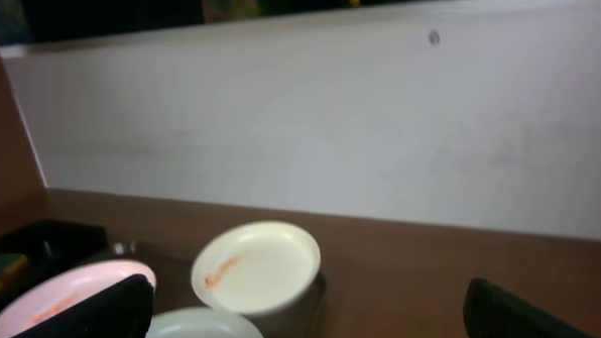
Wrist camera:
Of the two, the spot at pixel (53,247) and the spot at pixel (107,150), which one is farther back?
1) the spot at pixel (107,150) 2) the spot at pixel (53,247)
1
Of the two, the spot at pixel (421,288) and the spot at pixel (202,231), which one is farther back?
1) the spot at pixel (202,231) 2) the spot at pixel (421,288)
1
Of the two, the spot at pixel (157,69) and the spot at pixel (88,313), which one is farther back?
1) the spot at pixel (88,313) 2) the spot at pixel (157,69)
2
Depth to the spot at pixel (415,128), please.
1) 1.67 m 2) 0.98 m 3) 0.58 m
3
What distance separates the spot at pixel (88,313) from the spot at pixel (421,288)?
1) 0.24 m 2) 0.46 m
2
